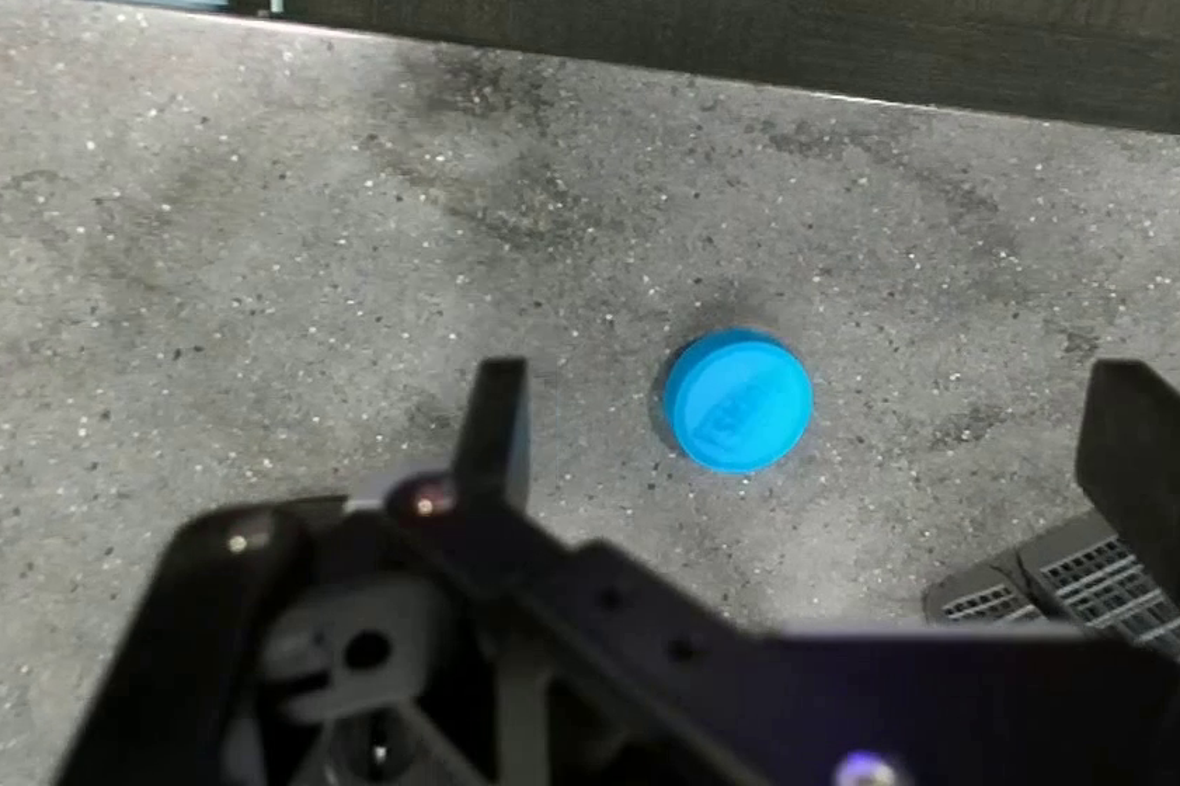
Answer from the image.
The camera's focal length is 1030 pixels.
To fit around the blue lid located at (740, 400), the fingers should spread 3 in.
